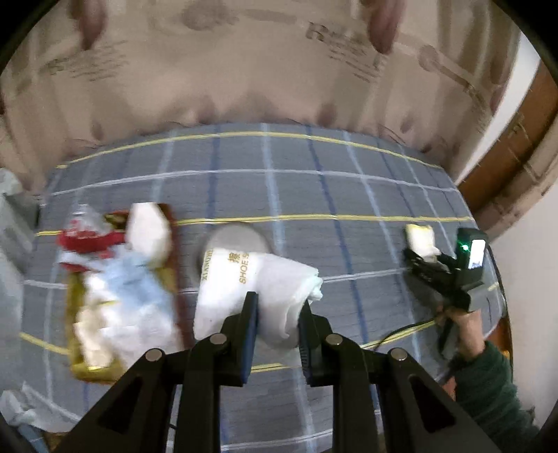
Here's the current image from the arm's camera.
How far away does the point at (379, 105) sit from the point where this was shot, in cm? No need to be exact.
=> 42 cm.
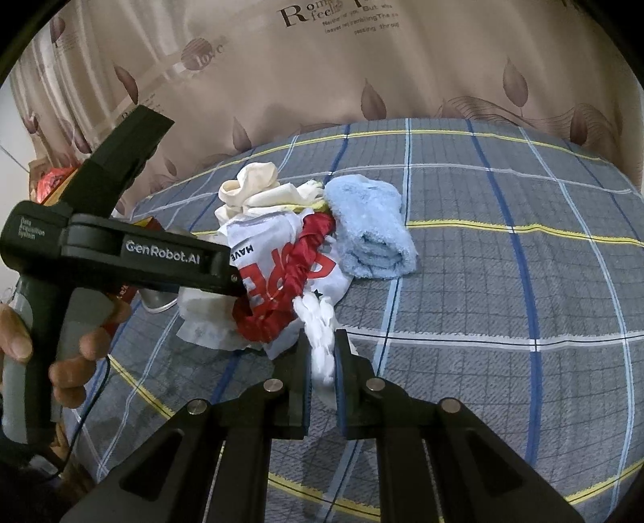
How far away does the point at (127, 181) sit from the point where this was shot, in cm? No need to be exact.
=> 9 cm.
